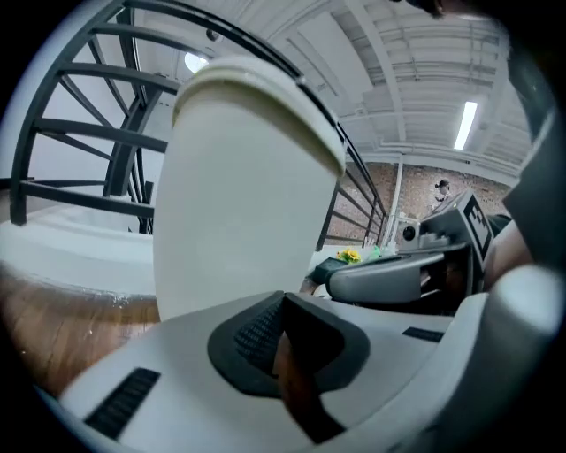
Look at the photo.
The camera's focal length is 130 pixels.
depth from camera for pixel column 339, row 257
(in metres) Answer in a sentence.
I'd estimate 1.05 meters.

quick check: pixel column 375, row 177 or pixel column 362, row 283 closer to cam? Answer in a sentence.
That's pixel column 362, row 283.

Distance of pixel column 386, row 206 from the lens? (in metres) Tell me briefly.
Somewhere near 3.56 meters.

